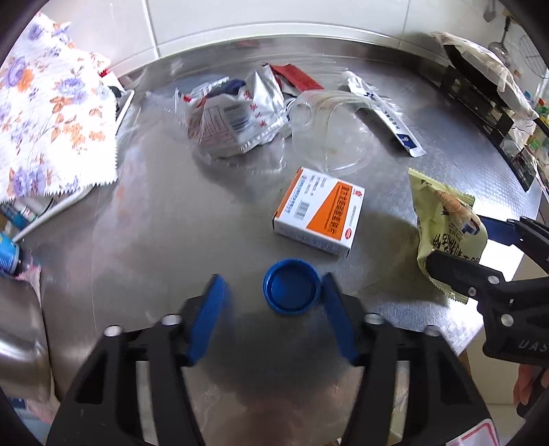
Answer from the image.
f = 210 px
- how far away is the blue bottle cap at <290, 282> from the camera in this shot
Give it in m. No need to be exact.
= 0.12
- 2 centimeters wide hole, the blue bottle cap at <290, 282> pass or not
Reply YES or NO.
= NO
